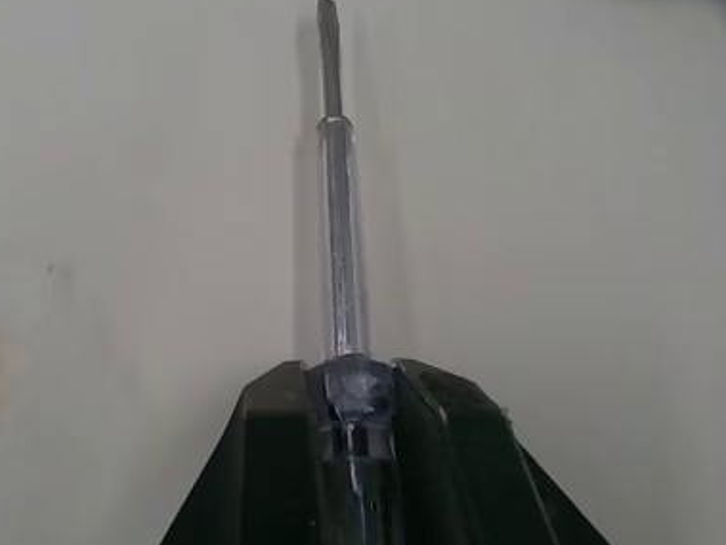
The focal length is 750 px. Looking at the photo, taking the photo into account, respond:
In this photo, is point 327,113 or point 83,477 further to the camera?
point 327,113

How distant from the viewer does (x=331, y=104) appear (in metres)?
0.118

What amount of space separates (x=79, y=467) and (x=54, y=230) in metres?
0.036

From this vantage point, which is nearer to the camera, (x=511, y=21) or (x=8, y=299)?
(x=8, y=299)

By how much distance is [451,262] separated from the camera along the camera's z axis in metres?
0.112

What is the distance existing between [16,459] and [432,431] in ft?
0.190

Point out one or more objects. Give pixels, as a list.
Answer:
- slim clear-handled steel screwdriver (335, 178)

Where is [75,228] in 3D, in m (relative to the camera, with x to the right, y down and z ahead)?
(-0.043, -0.007, 0.110)

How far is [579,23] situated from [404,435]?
0.267 feet

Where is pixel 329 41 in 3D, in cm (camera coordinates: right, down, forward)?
(-0.6, -3.7, 12.2)

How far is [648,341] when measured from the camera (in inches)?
4.32

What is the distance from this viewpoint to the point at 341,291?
0.348 ft

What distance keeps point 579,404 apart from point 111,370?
65 millimetres

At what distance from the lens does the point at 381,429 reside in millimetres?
92

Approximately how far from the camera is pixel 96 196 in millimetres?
112

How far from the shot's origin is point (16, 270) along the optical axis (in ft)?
0.351

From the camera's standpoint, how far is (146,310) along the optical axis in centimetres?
10.6

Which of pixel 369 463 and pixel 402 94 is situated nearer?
pixel 369 463
